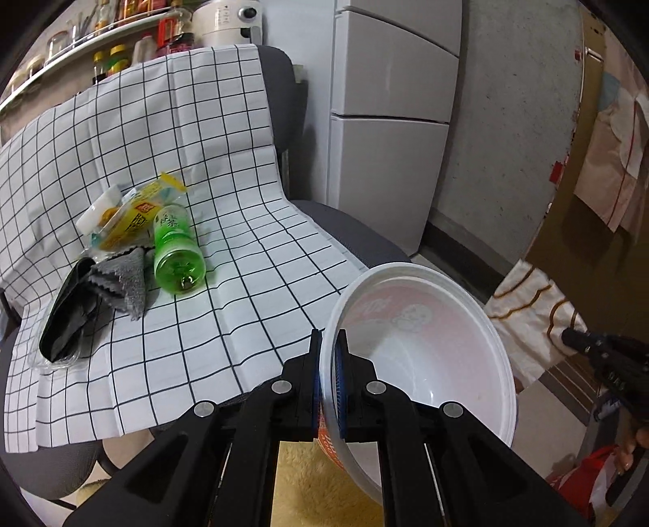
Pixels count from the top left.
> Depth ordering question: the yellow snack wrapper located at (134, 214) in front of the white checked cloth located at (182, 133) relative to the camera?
yes
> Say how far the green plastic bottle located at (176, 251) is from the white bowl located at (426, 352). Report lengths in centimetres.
27.2 centimetres
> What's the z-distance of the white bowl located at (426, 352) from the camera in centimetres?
17.2 centimetres
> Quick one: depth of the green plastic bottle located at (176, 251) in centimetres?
24.9 centimetres
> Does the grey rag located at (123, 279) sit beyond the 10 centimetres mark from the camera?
yes
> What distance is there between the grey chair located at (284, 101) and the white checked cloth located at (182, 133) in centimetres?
20.7 centimetres
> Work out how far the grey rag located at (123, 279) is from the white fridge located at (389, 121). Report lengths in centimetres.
64.0 centimetres
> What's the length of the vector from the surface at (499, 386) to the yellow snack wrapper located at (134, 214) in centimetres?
46.3 centimetres
